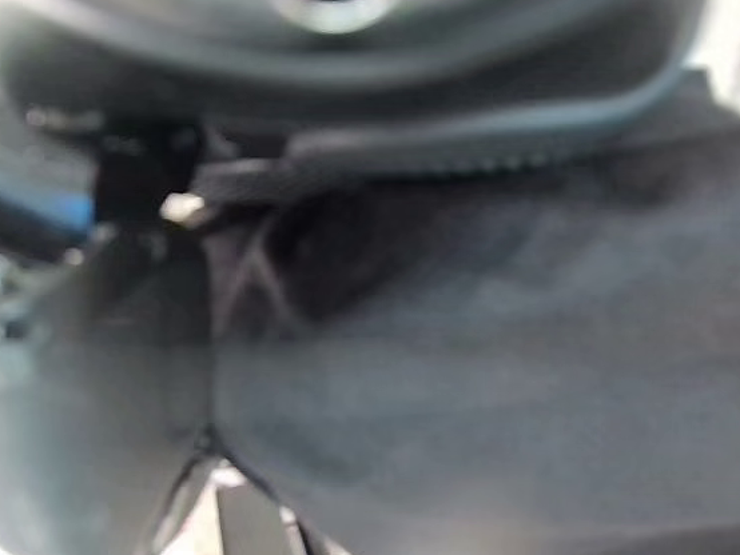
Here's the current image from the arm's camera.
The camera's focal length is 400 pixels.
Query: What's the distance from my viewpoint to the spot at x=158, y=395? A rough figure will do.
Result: roughly 71 mm
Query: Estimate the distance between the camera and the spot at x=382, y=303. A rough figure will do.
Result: roughly 85 mm
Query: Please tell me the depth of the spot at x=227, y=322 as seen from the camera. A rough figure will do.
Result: roughly 88 mm
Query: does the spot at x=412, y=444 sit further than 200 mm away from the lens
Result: no
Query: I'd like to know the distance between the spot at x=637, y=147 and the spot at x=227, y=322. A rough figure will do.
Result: roughly 100 mm
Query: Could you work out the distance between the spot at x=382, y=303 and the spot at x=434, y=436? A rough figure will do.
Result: roughly 28 mm
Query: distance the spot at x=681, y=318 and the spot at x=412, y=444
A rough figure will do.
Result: roughly 59 mm
